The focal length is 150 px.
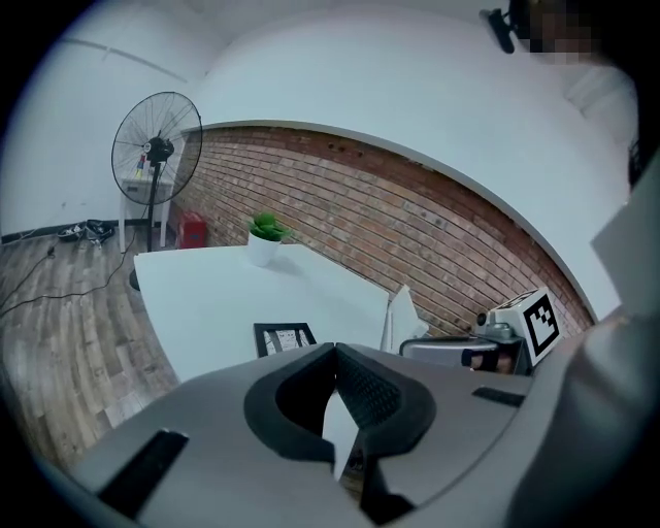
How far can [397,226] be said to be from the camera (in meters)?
0.767

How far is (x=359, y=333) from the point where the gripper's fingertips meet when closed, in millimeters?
318

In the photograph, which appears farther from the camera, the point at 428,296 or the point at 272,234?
the point at 428,296

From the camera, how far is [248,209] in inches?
41.88

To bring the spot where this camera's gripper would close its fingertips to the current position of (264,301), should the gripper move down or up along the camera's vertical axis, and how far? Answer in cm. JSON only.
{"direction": "down", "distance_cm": 3.5}

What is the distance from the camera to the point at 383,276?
830 mm

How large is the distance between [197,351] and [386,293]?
76.1 cm

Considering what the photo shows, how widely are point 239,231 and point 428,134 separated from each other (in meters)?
1.359

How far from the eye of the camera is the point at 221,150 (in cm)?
110.3

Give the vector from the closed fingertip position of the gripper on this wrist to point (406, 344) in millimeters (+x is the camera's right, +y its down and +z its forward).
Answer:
(81, 41, 54)

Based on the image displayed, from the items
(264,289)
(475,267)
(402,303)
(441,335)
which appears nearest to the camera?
(264,289)

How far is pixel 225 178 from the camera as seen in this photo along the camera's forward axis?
43.86 inches

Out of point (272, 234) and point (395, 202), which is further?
point (395, 202)

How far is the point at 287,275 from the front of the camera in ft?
1.694

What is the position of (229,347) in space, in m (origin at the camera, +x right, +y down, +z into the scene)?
(-0.168, 0.135, 0.212)

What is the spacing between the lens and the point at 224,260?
425 mm

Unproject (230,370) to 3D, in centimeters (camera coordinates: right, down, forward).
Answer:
(-5.4, 5.6, 6.5)

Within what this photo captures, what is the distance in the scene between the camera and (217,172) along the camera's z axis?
3.760 ft

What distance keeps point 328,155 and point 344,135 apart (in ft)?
0.510

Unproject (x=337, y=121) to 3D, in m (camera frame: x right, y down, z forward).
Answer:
(0.029, -0.756, 0.647)

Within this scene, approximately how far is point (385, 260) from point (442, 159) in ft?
1.869

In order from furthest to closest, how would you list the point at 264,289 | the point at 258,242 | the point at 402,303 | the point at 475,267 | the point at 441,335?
the point at 441,335
the point at 475,267
the point at 402,303
the point at 258,242
the point at 264,289

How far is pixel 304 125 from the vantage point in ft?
2.403

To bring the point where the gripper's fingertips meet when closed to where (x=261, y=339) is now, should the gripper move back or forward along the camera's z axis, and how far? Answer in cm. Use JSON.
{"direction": "forward", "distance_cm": 13.5}

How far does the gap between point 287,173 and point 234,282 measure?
0.856m

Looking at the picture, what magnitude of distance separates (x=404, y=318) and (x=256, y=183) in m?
1.238

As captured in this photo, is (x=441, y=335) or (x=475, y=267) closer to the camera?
(x=475, y=267)
